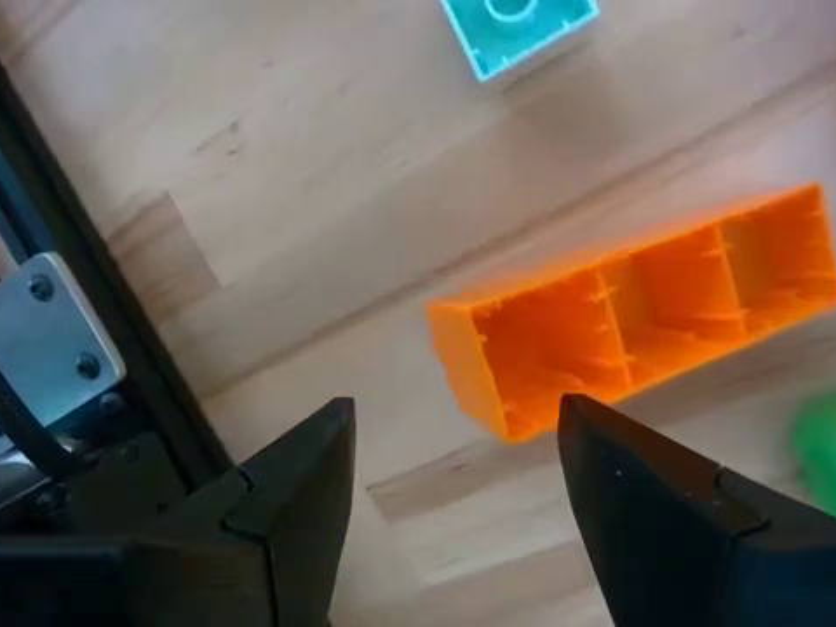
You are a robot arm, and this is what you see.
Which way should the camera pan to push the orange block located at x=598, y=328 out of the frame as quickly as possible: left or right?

Left.

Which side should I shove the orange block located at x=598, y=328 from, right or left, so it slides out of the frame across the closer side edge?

Left.

